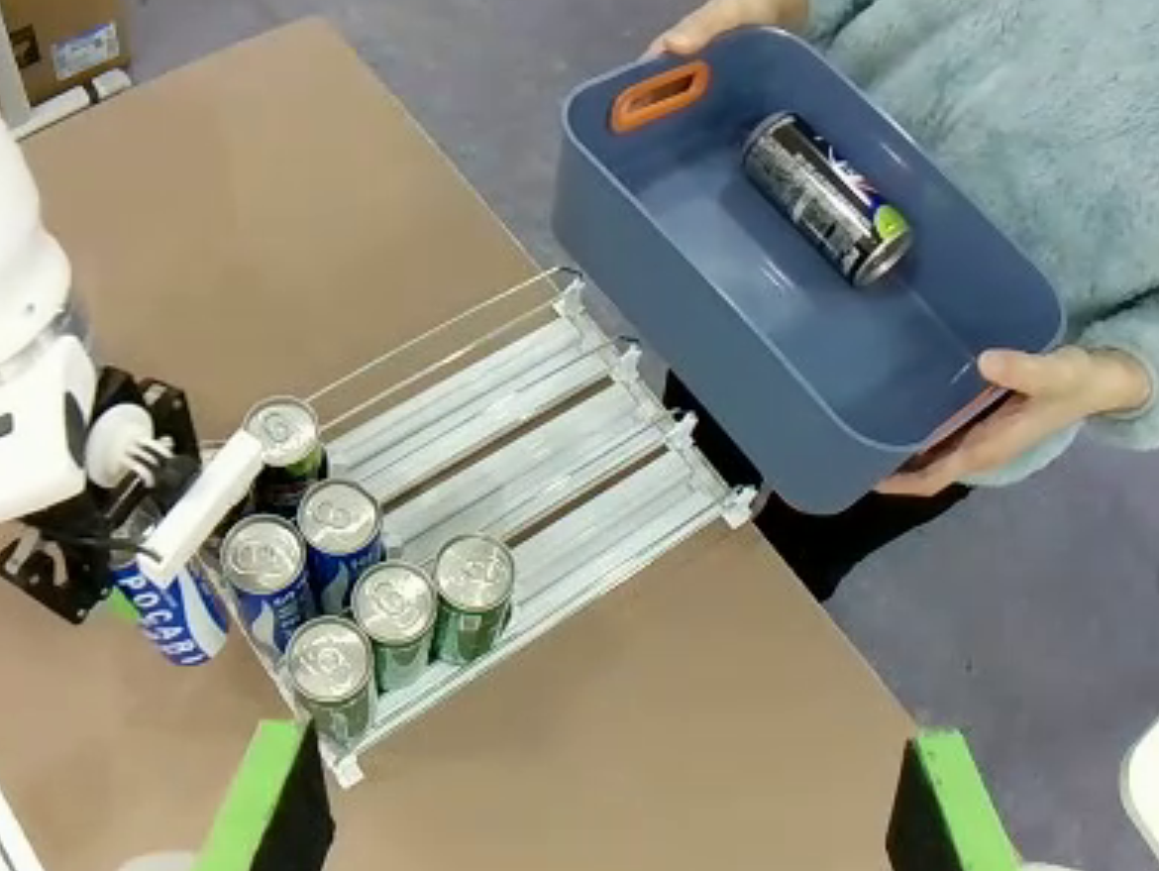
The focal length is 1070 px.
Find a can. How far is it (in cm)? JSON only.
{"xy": [827, 203], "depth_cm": 67.9}
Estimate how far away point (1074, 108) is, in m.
0.600
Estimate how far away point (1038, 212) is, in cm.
66.2
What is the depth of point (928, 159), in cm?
65.6
